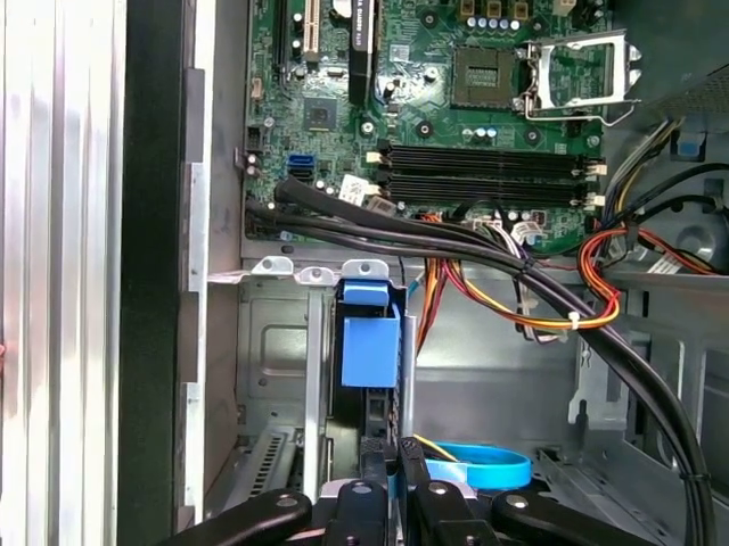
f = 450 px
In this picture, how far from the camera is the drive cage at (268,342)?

About 322 millimeters

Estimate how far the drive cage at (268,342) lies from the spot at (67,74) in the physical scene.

About 236 millimeters

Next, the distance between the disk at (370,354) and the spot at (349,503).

About 70 millimeters

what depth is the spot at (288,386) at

About 323 millimeters

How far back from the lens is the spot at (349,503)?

About 103 millimeters

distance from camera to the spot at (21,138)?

About 313 millimeters

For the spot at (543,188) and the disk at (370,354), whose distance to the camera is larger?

The spot at (543,188)

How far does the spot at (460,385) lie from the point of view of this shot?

About 332 millimeters

